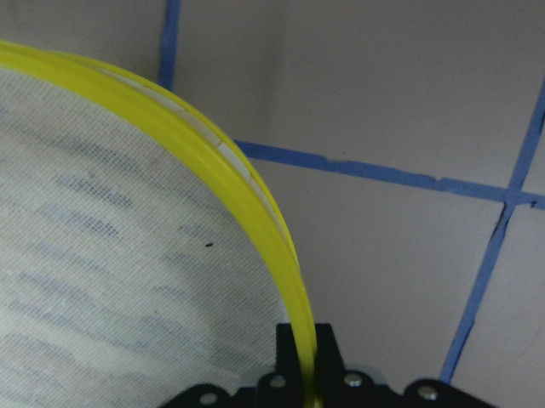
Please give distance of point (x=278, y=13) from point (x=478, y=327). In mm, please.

About 263 mm apart.

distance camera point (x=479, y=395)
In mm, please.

About 313 mm.

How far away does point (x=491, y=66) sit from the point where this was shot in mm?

Somewhere near 241 mm.

